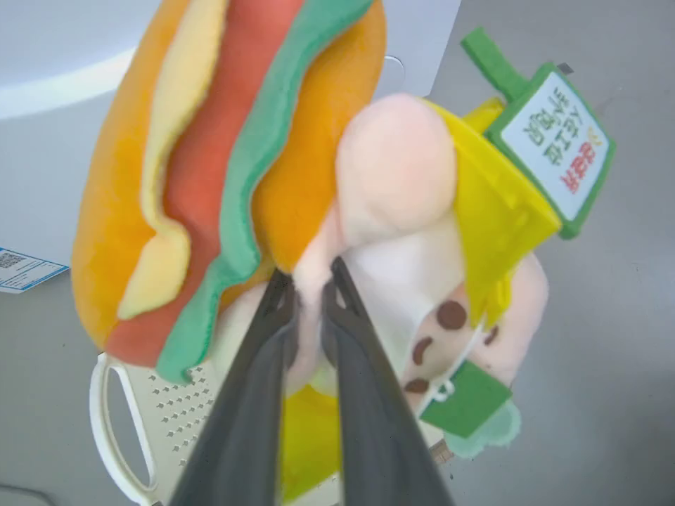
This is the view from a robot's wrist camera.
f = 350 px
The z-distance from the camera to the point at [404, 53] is 35.7 centimeters.
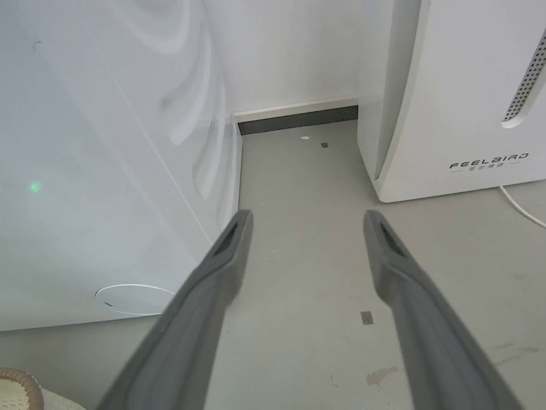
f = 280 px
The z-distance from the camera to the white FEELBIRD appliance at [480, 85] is 34.3 centimeters.
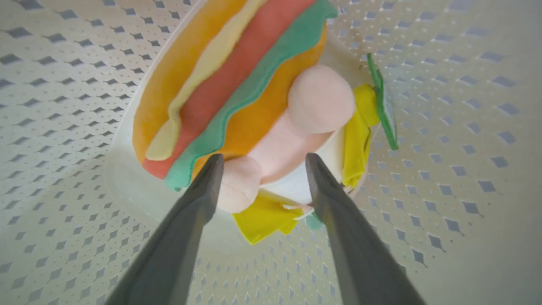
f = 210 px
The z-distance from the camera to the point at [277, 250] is 21.3 centimeters.
